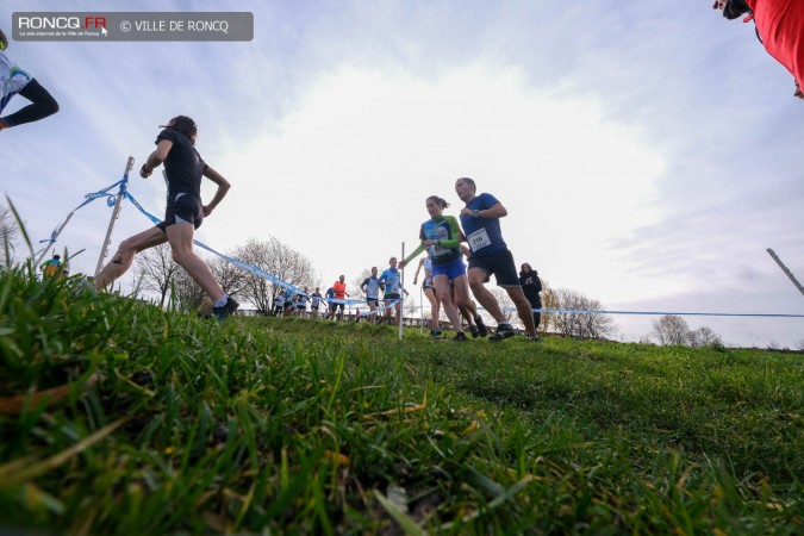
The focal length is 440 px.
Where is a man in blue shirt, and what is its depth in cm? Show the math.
Position in the image: (491, 257)
Endpoints: (467, 178), (513, 334)
Size in pixels = sqrt((513 - 467)^2 + (334 - 178)^2) = 163 px
Actual size ≈ 179.0 cm
Distance from the camera = focal length * actual size / size in pixels = 440 * 179.0 / 163 = 483.2 cm
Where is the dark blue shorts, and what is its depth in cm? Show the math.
Position in the image: (498, 268)
Endpoints: (473, 255), (518, 278)
Size in pixels = sqrt((518 - 473)^2 + (278 - 255)^2) = 51 px
Actual size ≈ 54.5 cm
Distance from the camera = focal length * actual size / size in pixels = 440 * 54.5 / 51 = 470.2 cm
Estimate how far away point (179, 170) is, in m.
3.31
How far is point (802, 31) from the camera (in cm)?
214.9
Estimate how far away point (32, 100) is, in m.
3.12
